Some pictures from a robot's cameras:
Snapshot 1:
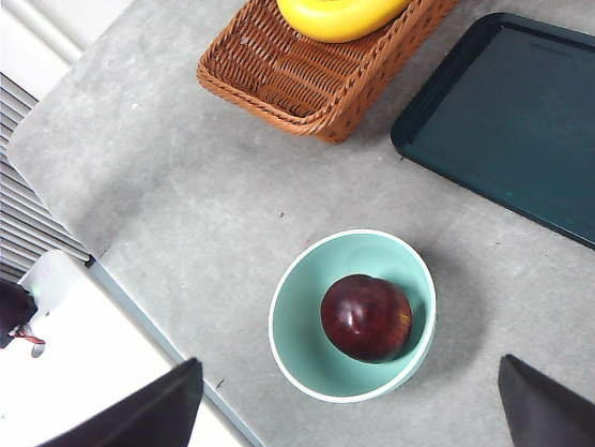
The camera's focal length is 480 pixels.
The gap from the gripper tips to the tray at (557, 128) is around 32.7 cm.
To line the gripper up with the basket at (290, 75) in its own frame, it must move 6.5 cm up.
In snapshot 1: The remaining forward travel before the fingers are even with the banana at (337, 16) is 40.3 cm.
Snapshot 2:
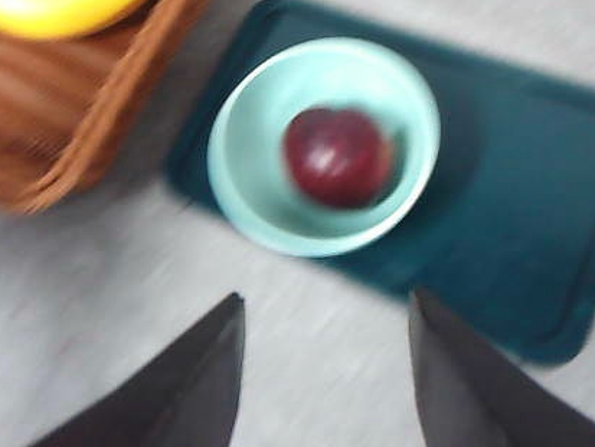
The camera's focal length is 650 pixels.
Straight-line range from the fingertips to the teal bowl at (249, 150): 25.5 cm.
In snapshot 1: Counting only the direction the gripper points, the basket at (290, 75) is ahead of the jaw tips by 43.9 cm.
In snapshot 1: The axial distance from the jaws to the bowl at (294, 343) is 20.0 cm.
